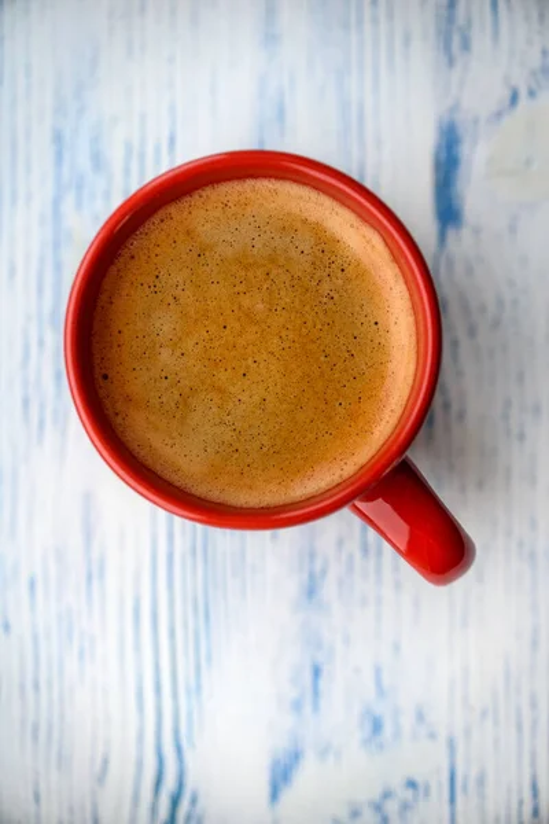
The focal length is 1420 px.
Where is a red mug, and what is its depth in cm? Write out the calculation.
Position in the image: (382, 473)
Opposite edges: (131, 197), (460, 571)
Span in the image = sqrt((460 - 131)**2 + (571 - 197)**2) = 498 px
Actual span ~ 11.1 cm
Depth = focal length * actual span / span in the image = 1420 * 11.1 / 498 = 31.7 cm
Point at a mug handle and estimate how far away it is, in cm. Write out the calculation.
Position in the image: (416, 523)
Opposite edges: (378, 482), (463, 573)
Span in the image = sqrt((463 - 378)**2 + (573 - 482)**2) = 125 px
Actual span ~ 2.8 cm
Depth = focal length * actual span / span in the image = 1420 * 2.8 / 125 = 31.8 cm
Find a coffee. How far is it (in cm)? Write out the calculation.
Position in the image: (254, 344)
Opposite edges: (205, 497), (304, 187)
Span in the image = sqrt((304 - 205)**2 + (497 - 187)**2) = 325 px
Actual span ~ 7.5 cm
Depth = focal length * actual span / span in the image = 1420 * 7.5 / 325 = 32.8 cm
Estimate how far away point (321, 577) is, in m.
0.36
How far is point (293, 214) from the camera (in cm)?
33.1
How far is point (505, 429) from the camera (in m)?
0.36
